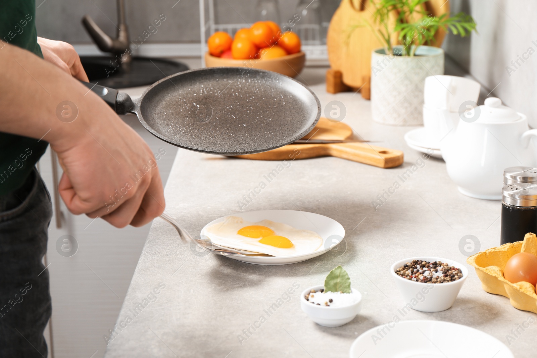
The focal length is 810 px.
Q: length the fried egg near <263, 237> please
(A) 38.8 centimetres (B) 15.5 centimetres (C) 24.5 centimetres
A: (B)
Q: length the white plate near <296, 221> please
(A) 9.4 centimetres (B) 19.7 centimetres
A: (B)
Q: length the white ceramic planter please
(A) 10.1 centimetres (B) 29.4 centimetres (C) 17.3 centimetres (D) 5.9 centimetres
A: (C)
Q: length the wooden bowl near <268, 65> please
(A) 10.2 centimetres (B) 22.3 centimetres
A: (B)
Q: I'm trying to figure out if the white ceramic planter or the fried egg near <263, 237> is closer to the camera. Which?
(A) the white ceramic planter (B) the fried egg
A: (B)
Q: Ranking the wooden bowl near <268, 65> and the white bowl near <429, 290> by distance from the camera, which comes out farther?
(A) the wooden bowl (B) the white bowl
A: (A)
